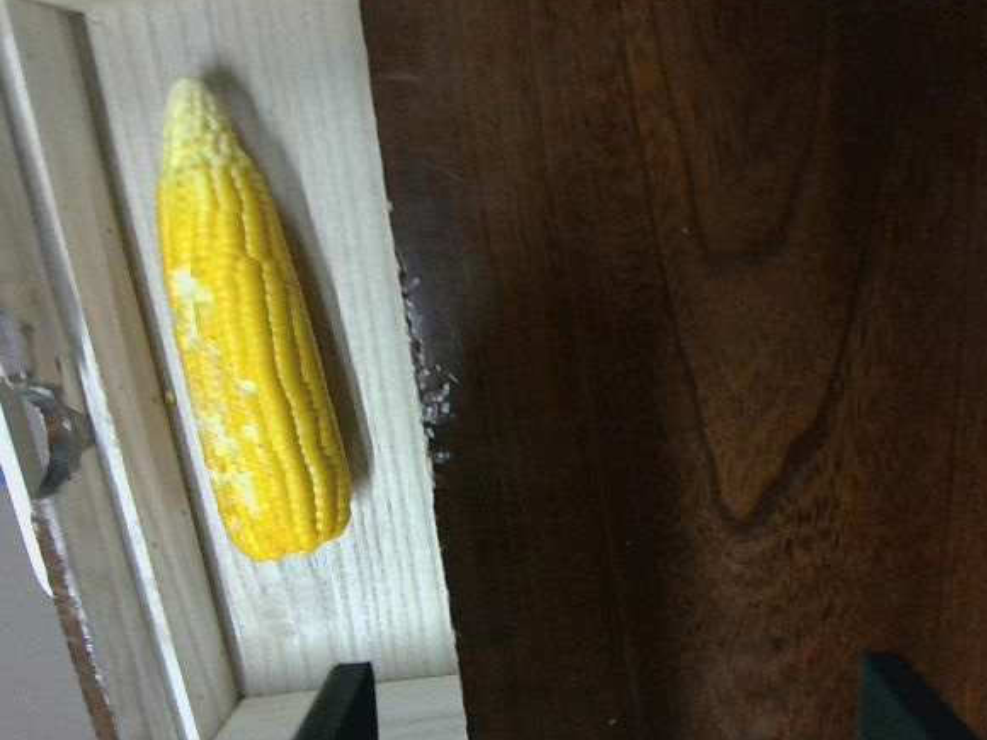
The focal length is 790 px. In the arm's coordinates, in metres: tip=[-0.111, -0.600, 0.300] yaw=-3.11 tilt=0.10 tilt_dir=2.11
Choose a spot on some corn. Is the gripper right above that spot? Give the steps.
Corn: at (251, 364)
Where the gripper would land: (575, 514)
Offset right in the image ≈ -0.114 m
Offset up in the image ≈ 0.044 m
Image right, in the arm's axes = (cos(yaw), sin(yaw)) = (cos(-3.11), sin(-3.11)) = (-1.000, -0.032)
Image up, in the arm's axes = (-sin(yaw), cos(yaw)) = (0.032, -1.000)
Move = offset right × image right + offset up × image up = -0.114 × (-1.000, -0.032) + 0.044 × (0.032, -1.000) = (0.115, -0.040) m
New position = tip + move = (-0.111, -0.600) + (0.115, -0.040) = (0.004, -0.640) m
Distance to move = √(0.115² + (-0.040)²) = 0.122 m
Lined up (within 0.02 m)? 0.122 ≥ 0.02, so no
